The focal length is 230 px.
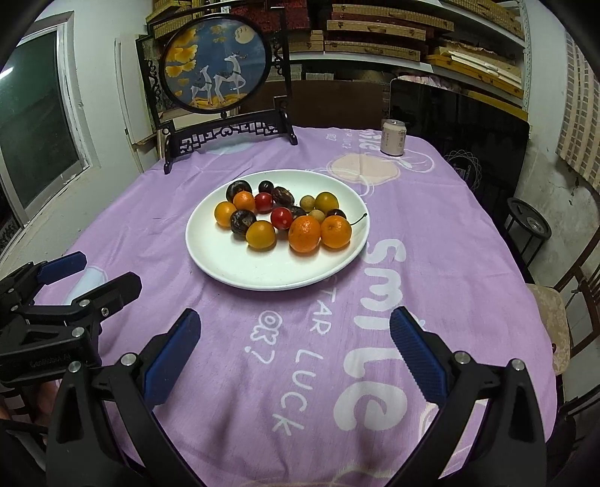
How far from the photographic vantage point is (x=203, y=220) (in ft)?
1.091

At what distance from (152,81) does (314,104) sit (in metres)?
0.918

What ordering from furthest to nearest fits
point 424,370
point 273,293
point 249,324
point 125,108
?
point 125,108 → point 273,293 → point 249,324 → point 424,370

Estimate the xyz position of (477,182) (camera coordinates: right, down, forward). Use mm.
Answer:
(1107, -381, 1059)

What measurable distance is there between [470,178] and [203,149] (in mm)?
1406

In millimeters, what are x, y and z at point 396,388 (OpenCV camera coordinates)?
(92, 133, 168)

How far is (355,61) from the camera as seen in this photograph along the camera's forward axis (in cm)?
95.7

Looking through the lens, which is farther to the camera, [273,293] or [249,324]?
[273,293]

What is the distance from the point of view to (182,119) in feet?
4.016

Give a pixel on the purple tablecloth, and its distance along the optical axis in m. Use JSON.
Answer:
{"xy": [431, 232], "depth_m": 0.313}

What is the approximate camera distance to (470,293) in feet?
0.750

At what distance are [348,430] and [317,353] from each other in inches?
3.32

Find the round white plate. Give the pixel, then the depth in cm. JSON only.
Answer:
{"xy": [233, 270], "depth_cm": 27.8}

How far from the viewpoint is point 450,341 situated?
191mm

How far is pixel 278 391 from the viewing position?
179 mm

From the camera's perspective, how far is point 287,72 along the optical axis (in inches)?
20.28

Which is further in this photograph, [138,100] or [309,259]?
[138,100]

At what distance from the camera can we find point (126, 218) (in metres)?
0.393

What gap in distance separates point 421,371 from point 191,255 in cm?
26.0
